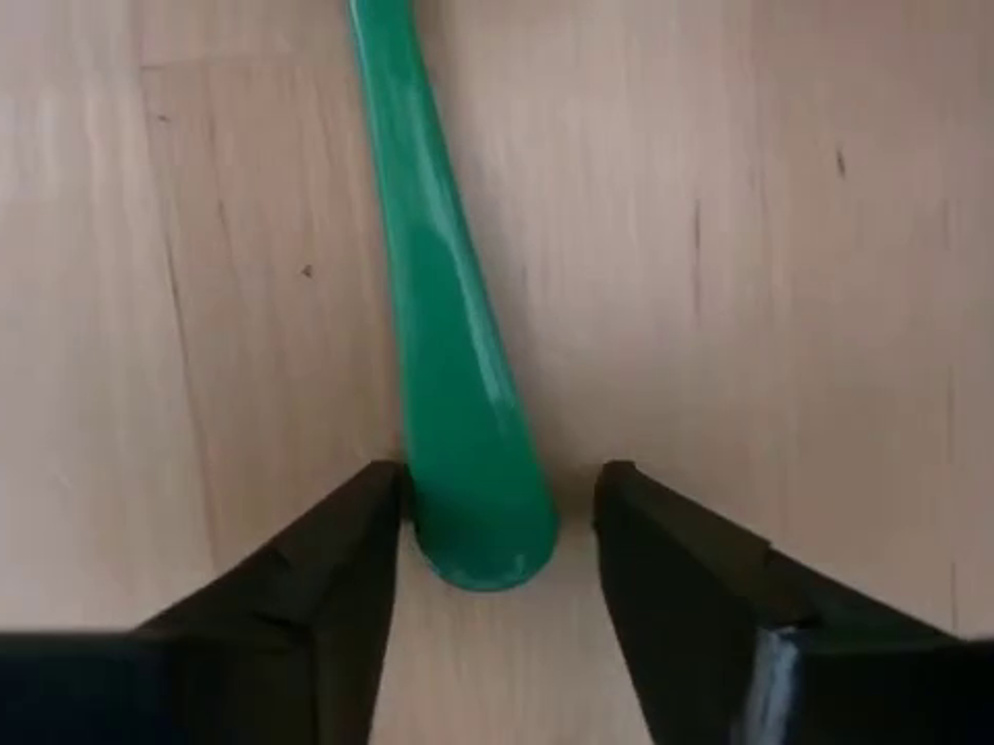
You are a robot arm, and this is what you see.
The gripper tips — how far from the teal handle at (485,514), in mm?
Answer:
~11 mm
